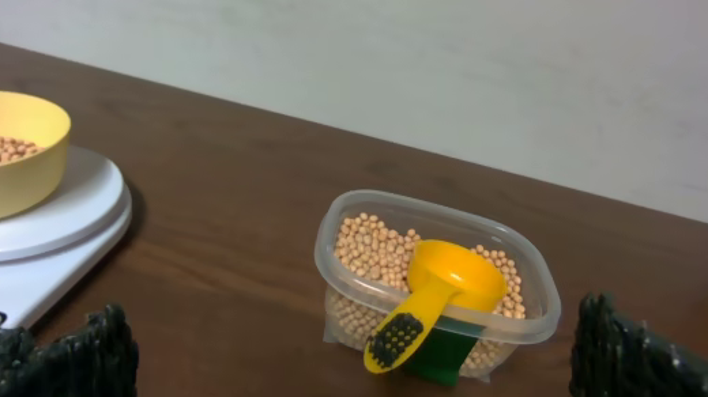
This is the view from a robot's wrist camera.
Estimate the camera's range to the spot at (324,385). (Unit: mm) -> Approximately 274 millimeters.
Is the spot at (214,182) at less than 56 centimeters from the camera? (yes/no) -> Yes.
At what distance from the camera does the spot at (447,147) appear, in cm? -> Approximately 63.3 centimeters.
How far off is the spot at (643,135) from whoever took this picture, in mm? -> Approximately 604 millimeters.
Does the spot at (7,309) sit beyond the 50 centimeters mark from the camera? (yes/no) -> No.
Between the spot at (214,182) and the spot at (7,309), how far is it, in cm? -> Approximately 21.4 centimeters.
